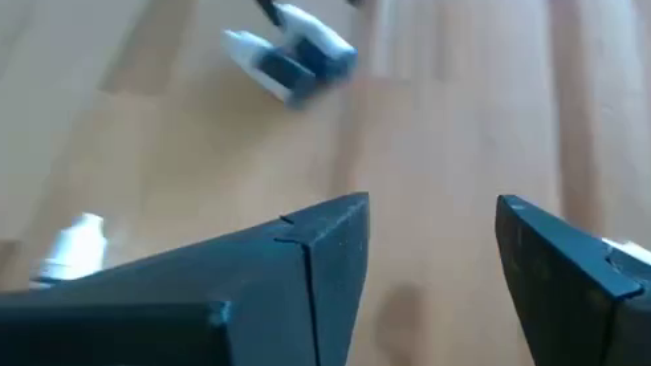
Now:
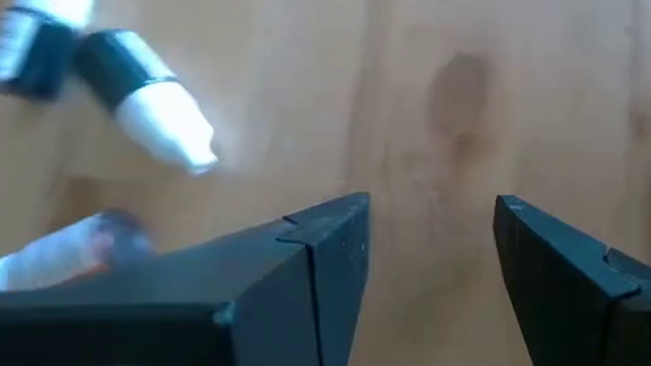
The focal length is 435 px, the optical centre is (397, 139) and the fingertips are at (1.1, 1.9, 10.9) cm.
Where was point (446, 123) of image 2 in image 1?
[389, 344]
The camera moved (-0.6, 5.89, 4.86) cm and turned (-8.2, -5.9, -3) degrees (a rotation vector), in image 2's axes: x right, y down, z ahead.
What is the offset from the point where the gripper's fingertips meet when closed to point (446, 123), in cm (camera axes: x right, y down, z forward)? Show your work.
Match in image 1: (389, 344)
Lens distortion: small
Corrected for the turn = (389, 344) rotated by (8.2, 5.9, 3) degrees = (425, 273)
Disparity in y = 273 − 123 = 150 px
Pixels from centre = 273 − 139 = 134 px
Depth = (focal length × move down − pixels from centre × move ahead) ÷ disparity = (435 × 5.89 − 134 × 4.86) ÷ 150 = (2562.15 − 651.24) ÷ 150 = 1910.91 ÷ 150 = 12.7 cm
Right of the camera = (x − centre x) × depth ÷ focal length = (446 − 397) × 12.7 ÷ 435 = 1.4 cm
Down from the camera = (y − centre y) × depth ÷ focal length = (123 − 139) × 12.7 ÷ 435 = -0.5 cm
From the fingertips = (right, down, depth) − fingertips = (1.4, -0.5, 12.7) − (1.1, 1.9, 10.9) = (0.3, -2.4, 1.8) cm
Between the fingers? no
